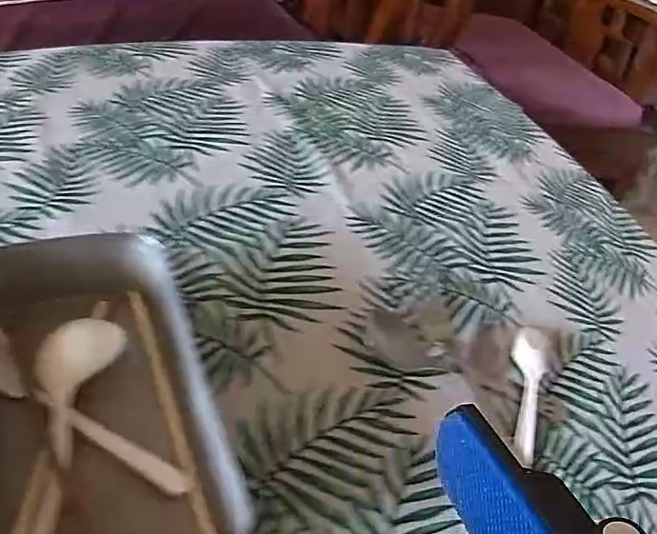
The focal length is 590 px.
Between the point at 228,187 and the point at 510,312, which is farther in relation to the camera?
the point at 228,187

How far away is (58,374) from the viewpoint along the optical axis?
0.290 meters

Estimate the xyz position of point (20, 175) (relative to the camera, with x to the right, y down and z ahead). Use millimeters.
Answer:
(-255, -77, 437)

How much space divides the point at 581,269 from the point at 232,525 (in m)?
0.405

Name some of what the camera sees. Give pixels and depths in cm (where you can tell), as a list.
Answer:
- grey rectangular tray (206, 430)
- tablecloth (111, 135): 50.8 cm
- white plastic spoon (527, 376): 38.7 cm

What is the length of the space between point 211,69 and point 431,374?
1.480ft

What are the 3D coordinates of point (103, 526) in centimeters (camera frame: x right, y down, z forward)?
(-10.6, 13.1, 25.6)

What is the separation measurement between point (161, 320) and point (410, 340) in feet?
0.547

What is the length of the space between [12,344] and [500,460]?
308 millimetres

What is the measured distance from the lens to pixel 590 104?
116.0cm

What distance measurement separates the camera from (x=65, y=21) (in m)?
0.955

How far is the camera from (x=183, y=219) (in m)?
0.442

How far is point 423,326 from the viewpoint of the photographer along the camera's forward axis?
41.5cm

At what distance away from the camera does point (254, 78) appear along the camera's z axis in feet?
2.138

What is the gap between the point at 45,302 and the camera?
1.118ft

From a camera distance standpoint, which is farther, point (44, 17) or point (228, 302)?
point (44, 17)

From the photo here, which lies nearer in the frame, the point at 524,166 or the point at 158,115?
the point at 158,115

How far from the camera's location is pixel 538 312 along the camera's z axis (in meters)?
0.459
